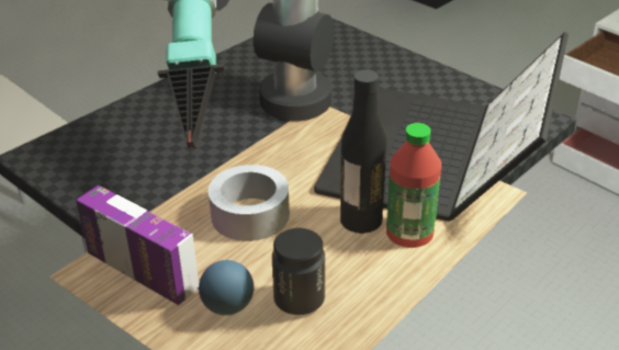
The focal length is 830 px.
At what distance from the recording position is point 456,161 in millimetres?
1240

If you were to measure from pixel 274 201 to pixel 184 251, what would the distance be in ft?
0.541

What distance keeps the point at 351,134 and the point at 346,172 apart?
59 millimetres

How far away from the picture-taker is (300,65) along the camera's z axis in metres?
1.307

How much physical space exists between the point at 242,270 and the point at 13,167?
1.546 feet

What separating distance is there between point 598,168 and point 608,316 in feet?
1.996

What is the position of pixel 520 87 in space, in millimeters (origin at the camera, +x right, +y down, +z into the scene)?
(325, -135, 1255)

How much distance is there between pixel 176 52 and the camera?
3.814 ft

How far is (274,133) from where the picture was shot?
1.329 meters

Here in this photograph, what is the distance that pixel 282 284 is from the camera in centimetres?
98.1

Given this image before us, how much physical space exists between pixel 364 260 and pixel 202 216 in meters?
0.242

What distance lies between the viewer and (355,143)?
1048 mm

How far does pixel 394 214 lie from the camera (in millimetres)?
1086

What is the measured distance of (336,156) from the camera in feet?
4.121

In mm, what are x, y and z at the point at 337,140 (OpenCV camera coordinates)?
(44, -54, 1310)

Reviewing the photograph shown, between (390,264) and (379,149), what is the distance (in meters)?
0.154

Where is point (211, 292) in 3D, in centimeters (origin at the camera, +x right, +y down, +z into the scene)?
(-11.5, 13.8, 97.4)

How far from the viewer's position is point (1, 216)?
8.617 feet
